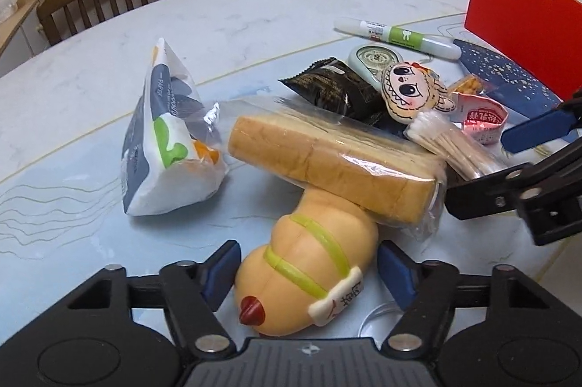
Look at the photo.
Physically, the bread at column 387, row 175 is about 0.097 m in length.
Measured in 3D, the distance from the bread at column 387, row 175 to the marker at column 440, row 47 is 0.237 m.
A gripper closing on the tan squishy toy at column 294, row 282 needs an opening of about 0.042 m.
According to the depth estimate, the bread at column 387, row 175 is 0.133 m from the camera.
